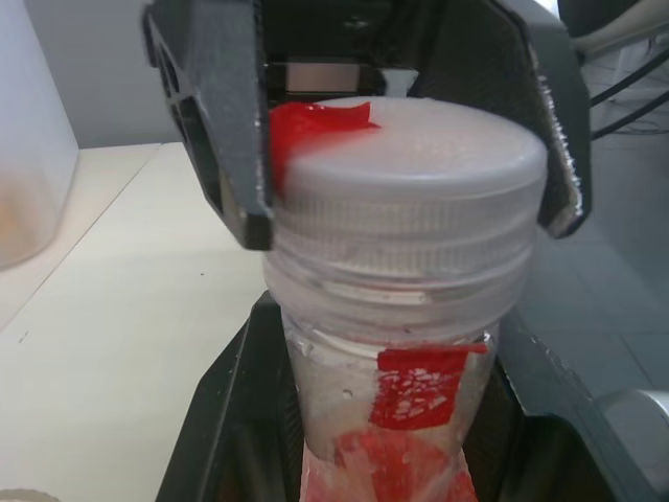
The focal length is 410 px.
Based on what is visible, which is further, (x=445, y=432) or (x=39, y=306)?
(x=39, y=306)

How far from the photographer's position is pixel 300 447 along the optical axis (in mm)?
63

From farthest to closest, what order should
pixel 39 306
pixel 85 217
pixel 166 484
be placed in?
pixel 85 217 > pixel 39 306 > pixel 166 484

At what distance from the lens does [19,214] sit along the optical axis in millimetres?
375

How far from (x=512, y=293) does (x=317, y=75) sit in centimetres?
6.9

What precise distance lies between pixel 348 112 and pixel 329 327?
1.17 inches

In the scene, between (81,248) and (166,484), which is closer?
(166,484)

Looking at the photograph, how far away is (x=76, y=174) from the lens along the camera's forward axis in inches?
22.36

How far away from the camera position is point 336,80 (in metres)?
0.099

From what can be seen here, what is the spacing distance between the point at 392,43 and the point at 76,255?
16.14 inches

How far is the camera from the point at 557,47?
0.060 m

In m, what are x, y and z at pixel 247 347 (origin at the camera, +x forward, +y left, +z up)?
(0.064, 0.014, -0.015)

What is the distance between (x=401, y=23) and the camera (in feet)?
0.289

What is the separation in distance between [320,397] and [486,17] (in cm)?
6.7

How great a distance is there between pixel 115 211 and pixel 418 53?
46.3 cm

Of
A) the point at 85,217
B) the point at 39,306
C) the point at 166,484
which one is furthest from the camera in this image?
the point at 85,217

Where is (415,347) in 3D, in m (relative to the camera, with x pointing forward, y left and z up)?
(0.055, -0.011, -0.013)

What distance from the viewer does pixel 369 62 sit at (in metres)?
0.096

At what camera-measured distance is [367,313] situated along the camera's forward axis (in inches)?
2.04

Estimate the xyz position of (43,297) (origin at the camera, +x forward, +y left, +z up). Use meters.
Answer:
(0.350, 0.250, -0.042)

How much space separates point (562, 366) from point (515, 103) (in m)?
0.040

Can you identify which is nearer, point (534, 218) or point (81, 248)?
point (534, 218)

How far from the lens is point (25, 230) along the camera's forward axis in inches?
15.09
